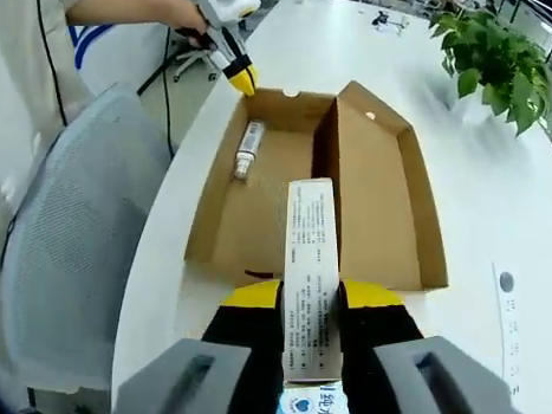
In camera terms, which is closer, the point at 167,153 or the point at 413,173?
the point at 413,173

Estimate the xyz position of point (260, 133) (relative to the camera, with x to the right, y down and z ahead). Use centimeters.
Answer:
(-2.8, -12.3, 40.7)

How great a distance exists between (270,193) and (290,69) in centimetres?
38.9

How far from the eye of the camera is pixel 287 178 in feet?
1.284

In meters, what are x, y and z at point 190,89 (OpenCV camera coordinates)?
(-0.726, -0.924, 1.789)

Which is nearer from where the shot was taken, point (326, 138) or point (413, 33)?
point (326, 138)

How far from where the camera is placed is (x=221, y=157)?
322 millimetres

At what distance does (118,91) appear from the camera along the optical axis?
0.304 m

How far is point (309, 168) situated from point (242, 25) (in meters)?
2.466

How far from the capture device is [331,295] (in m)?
0.112

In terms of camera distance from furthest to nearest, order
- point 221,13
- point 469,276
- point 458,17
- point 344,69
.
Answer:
point 344,69
point 458,17
point 469,276
point 221,13

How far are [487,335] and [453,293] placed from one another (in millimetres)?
103

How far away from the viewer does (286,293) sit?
11.6 cm

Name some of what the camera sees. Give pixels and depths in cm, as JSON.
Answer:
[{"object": "white bottle", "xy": [248, 148], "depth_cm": 38.4}, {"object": "slim white carton", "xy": [312, 290], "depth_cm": 11.5}]

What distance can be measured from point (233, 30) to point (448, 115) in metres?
0.554

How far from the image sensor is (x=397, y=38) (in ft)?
2.536

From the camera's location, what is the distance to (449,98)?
50.7cm

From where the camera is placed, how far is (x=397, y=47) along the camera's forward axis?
0.708m
